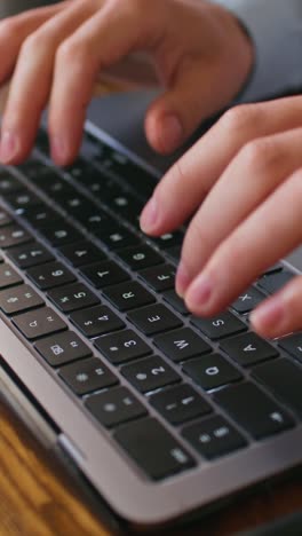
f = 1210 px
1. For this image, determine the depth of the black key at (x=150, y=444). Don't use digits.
Twelve inches.
